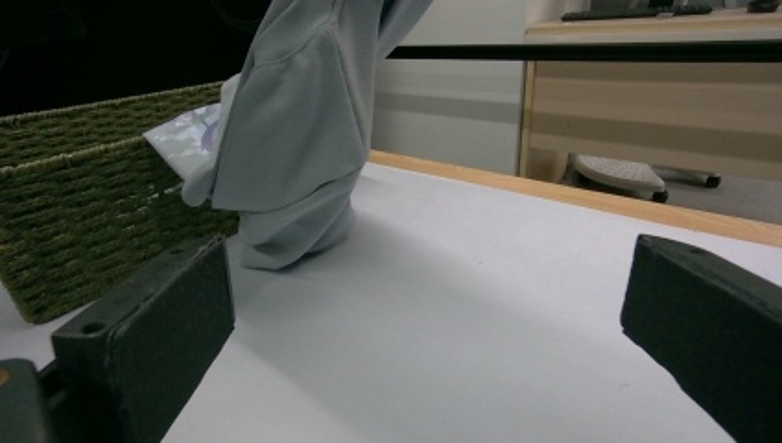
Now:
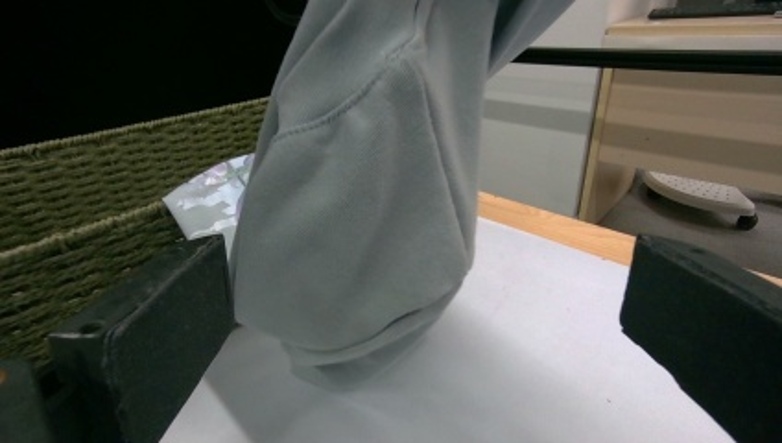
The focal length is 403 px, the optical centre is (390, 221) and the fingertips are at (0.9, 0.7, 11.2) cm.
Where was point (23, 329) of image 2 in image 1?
[38, 226]
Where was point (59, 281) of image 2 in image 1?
[65, 191]
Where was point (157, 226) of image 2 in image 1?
[138, 155]
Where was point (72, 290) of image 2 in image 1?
[75, 200]
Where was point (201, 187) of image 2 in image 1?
[173, 128]
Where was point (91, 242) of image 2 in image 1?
[88, 162]
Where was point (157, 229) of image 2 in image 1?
[138, 158]
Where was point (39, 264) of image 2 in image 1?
[50, 176]
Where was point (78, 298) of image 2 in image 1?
[78, 207]
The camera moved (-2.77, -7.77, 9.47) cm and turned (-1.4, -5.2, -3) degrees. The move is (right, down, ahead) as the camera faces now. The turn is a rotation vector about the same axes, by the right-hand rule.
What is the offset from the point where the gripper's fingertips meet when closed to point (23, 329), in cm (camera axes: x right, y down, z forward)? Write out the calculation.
Same point in image 1: (38, 226)
Lens distortion: small
Corrected for the turn = (38, 226) rotated by (1.4, 5.2, 3) degrees = (98, 200)
Disparity in y = 200 - 329 = -129 px
Pixels from centre = 200 - 221 = -21 px
Depth = (focal length · move down - pixels from centre · move ahead) / disparity = (403 · (-7.77) - (-21) · 9.47) / (-129) = (-3131.31 - (-198.87)) / (-129) = -2932.44 / (-129) = 22.7 cm
Right of the camera ≈ -20.9 cm
Down from the camera ≈ 6.2 cm
From the fingertips = (right, down, depth) - fingertips = (-20.9, 6.2, 22.7) - (0.9, 0.7, 11.2) = (-21.8, 5.5, 11.5) cm
Between the fingers? no
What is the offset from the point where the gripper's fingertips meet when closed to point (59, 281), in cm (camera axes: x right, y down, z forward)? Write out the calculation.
Same point in image 1: (65, 191)
Lens distortion: small
Corrected for the turn = (65, 191) rotated by (1.4, 5.2, 3) degrees = (123, 168)
Disparity in y = 168 - 281 = -113 px
Pixels from centre = 168 - 221 = -53 px
Depth = (focal length · move down - pixels from centre · move ahead) / disparity = (403 · (-7.77) - (-53) · 9.47) / (-113) = (-3131.31 - (-501.91)) / (-113) = -2629.4 / (-113) = 23.3 cm
Right of the camera ≈ -19.4 cm
Down from the camera ≈ 3.5 cm
From the fingertips = (right, down, depth) - fingertips = (-19.4, 3.5, 23.3) - (0.9, 0.7, 11.2) = (-20.3, 2.8, 12.1) cm
Between the fingers? no
